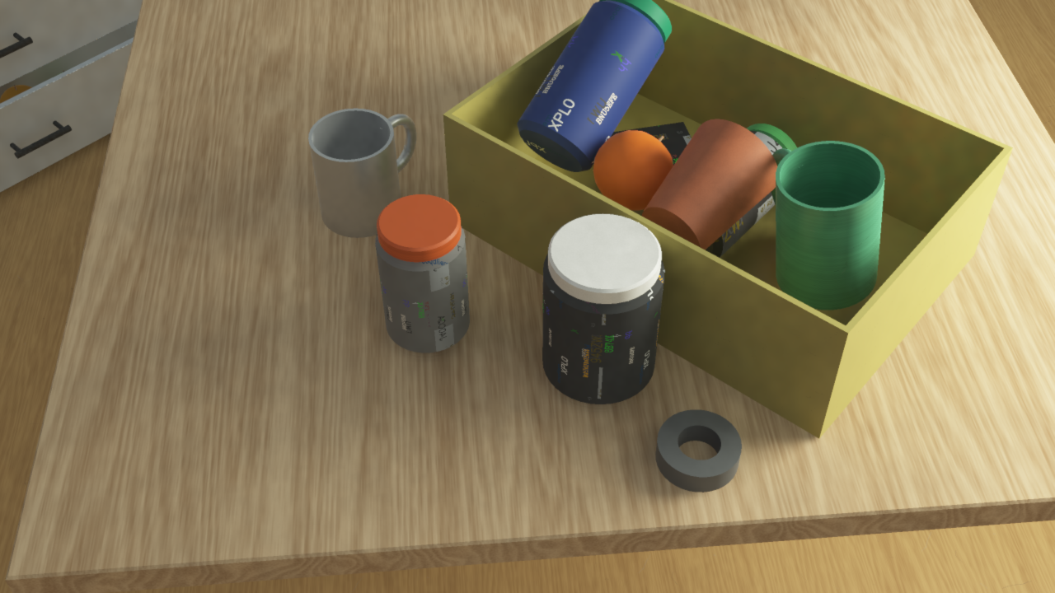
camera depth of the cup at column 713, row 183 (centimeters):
94
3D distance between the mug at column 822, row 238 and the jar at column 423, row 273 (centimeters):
30
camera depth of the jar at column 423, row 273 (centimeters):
92
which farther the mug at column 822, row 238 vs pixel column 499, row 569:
pixel column 499, row 569
